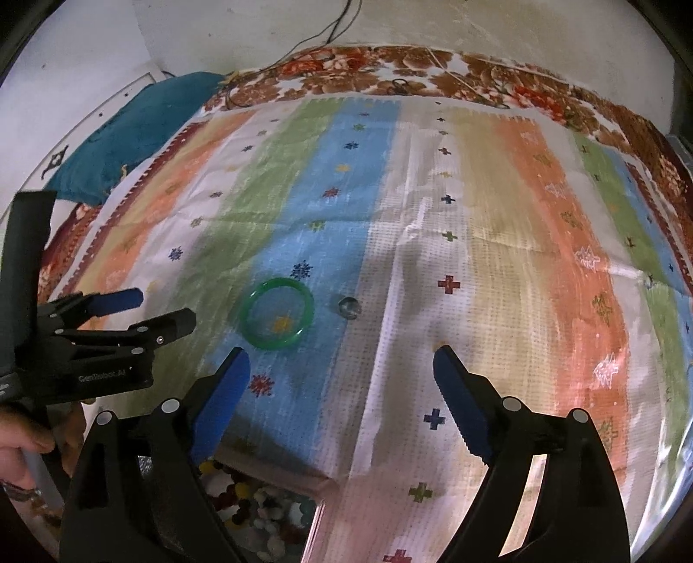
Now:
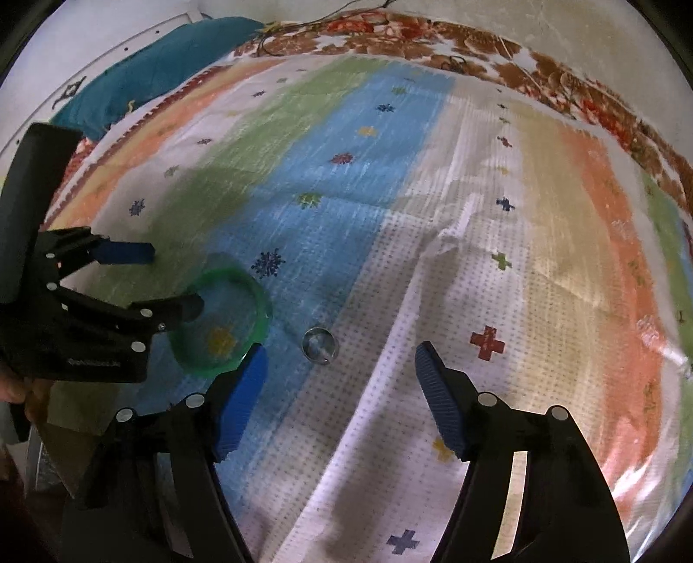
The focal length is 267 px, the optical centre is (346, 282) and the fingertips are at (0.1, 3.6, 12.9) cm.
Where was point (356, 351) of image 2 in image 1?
[371, 306]
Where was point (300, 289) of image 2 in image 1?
[328, 280]
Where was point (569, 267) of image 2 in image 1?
[502, 229]
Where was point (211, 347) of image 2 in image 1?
[276, 330]
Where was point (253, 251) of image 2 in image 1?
[288, 266]
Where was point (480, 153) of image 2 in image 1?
[427, 166]
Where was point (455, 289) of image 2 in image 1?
[422, 259]
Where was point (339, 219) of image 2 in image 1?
[341, 233]
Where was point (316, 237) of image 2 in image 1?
[329, 247]
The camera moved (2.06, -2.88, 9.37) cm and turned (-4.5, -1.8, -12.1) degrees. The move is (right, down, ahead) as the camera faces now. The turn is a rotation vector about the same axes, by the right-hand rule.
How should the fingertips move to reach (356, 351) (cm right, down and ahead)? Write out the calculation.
Same point in image 1: (371, 306)
Lens distortion: small
With the camera's turn undone = (371, 306) rotated by (4.5, 1.8, 12.1) degrees = (376, 291)
Shift in y = 291 - 351 = -60 px
Pixels from centre = 291 - 282 = 9 px
Depth = (focal length × move down - pixels from centre × move ahead) / shift = (267 × (-2.88) - 9 × 9.37) / (-60) = (-768.96 - 84.33) / (-60) = -853.29 / (-60) = 14.2 cm
Right of the camera = (x - centre x) × depth / focal length = (356 - 346) × 14.2 / 267 = 0.5 cm
Down from the camera = (y - centre y) × depth / focal length = (351 - 282) × 14.2 / 267 = 3.7 cm
Offset = (right, down, depth) - fingertips = (0.5, 3.7, 14.2) - (0.1, 3.6, 12.9) = (0.4, 0.1, 1.3) cm
Between the fingers? maybe
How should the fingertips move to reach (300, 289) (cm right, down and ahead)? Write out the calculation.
Same point in image 1: (328, 280)
Lens distortion: small
With the camera's turn undone = (328, 280) rotated by (4.5, 1.8, 12.1) degrees = (339, 256)
Shift in x = 339 - 300 = 39 px
Pixels from centre = 339 - 346 = -7 px
Depth = (focal length × move right - pixels from centre × move ahead) / shift = (267 × 2.06 - (-7) × 9.37) / 39 = (550.02 - (-65.59)) / 39 = 615.61 / 39 = 15.8 cm
Right of the camera = (x - centre x) × depth / focal length = (300 - 346) × 15.8 / 267 = -2.7 cm
Down from the camera = (y - centre y) × depth / focal length = (289 - 282) × 15.8 / 267 = 0.4 cm
Offset = (right, down, depth) - fingertips = (-2.7, 0.4, 15.8) - (0.1, 3.6, 12.9) = (-2.8, -3.2, 2.9) cm
Between the fingers? no
